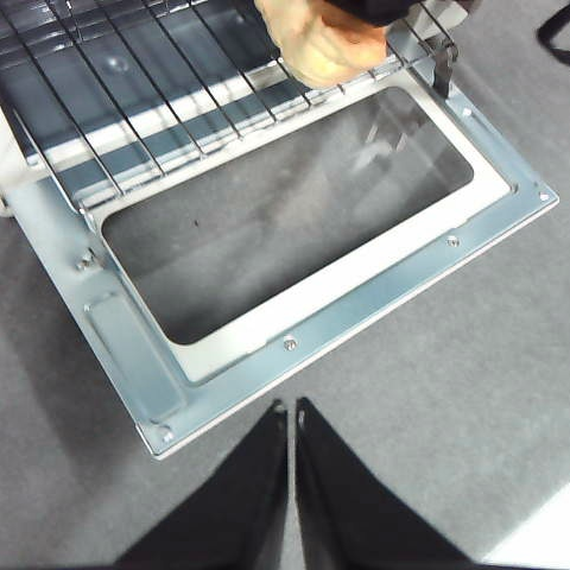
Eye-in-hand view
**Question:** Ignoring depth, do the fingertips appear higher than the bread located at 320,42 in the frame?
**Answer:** no

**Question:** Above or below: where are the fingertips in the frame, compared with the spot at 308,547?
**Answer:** above

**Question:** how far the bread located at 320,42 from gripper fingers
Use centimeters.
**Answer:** 22.0 centimetres

